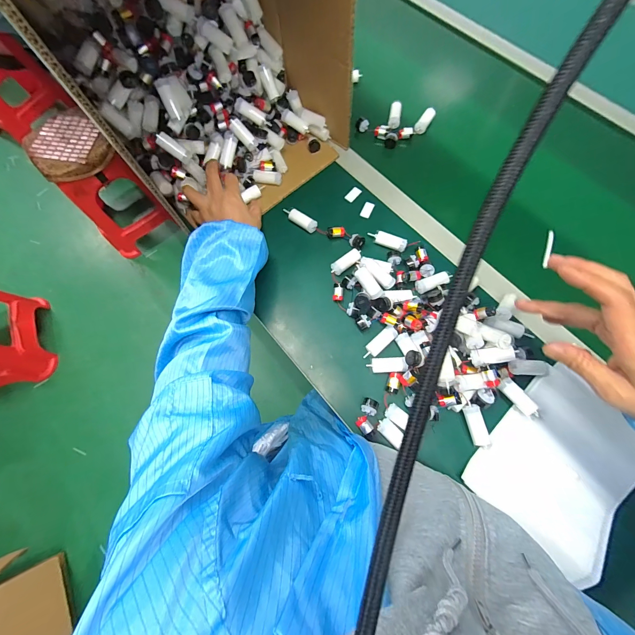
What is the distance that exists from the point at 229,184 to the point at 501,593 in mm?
536

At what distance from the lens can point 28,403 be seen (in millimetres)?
1136

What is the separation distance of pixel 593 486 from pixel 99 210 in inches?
59.62

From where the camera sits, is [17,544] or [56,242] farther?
[56,242]

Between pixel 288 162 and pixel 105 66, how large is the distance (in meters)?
0.278

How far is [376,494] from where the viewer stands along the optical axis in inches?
10.36

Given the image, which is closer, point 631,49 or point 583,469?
point 583,469

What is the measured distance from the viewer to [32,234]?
4.643ft

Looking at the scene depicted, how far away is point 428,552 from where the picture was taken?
213mm

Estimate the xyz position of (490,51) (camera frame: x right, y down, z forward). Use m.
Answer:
(0.385, -0.591, 0.645)

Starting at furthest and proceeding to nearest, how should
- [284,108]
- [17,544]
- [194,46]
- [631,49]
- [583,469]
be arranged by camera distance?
[17,544] → [631,49] → [284,108] → [194,46] → [583,469]

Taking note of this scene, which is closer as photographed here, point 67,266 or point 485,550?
point 485,550

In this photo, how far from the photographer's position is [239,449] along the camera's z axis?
28.6 centimetres

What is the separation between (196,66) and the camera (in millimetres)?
434

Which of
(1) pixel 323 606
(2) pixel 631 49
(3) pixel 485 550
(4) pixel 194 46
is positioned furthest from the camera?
(2) pixel 631 49

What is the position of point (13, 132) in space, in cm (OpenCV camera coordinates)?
(-145.8, -89.0, 142.6)

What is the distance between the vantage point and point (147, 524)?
18.3 cm

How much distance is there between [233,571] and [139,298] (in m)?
1.337

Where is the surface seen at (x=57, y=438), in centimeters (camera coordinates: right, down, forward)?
(-94.9, 44.0, 111.2)

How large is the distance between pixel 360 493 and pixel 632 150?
2.540ft

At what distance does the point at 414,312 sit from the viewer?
0.433 m

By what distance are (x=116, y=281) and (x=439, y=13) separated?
143.7cm

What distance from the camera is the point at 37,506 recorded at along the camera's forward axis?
1.078 metres
